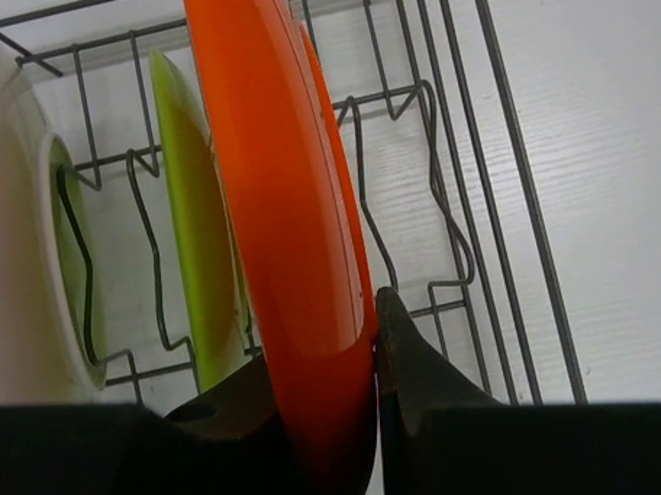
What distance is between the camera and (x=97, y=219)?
31.8 centimetres

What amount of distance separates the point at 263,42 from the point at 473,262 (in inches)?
9.36

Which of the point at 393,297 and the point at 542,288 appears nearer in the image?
the point at 393,297

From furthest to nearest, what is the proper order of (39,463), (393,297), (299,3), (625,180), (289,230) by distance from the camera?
1. (299,3)
2. (625,180)
3. (393,297)
4. (289,230)
5. (39,463)

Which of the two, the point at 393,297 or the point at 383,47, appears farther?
the point at 383,47

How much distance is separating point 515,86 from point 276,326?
0.849 feet

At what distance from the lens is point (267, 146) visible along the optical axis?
0.243 feet

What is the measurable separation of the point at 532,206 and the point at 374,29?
0.140 m

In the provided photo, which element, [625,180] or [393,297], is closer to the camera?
[393,297]

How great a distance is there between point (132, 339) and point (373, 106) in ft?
0.585

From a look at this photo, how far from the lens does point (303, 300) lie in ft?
0.256

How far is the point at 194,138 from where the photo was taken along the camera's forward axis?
0.583 feet

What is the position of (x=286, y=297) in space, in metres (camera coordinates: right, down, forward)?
(-0.006, 0.007, 0.077)

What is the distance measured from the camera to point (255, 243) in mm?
75

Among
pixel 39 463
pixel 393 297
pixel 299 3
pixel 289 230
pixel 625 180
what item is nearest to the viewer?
pixel 39 463

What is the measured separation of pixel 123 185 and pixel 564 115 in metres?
0.239

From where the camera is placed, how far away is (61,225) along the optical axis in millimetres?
200

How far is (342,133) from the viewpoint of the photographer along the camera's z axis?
0.997 ft

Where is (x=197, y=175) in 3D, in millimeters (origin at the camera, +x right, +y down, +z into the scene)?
(-39, -21, 172)

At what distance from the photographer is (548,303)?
0.289 m

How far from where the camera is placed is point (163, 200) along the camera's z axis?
0.313 meters

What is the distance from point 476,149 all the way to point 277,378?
0.199m

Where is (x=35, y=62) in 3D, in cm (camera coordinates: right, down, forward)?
(-16.2, -10.2, 32.4)
